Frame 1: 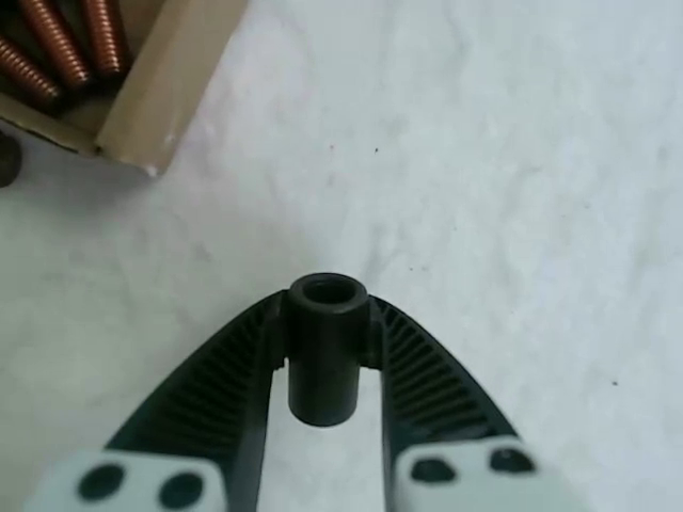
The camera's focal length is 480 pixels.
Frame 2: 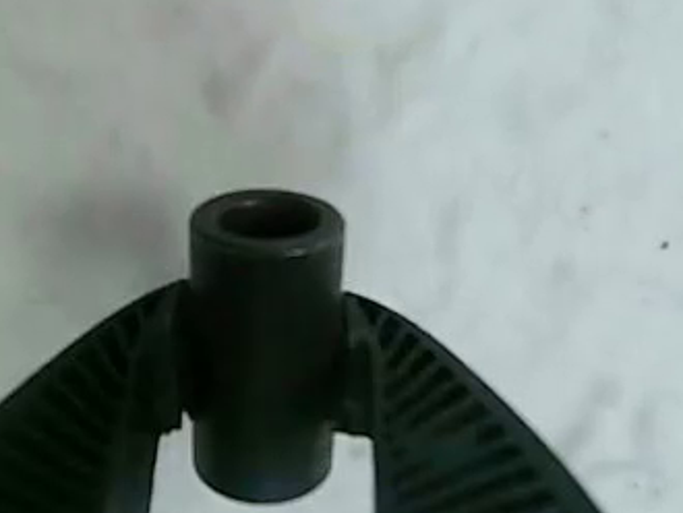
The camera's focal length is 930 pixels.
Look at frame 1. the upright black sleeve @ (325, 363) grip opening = 2 cm
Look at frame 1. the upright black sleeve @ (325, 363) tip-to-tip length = 4 cm
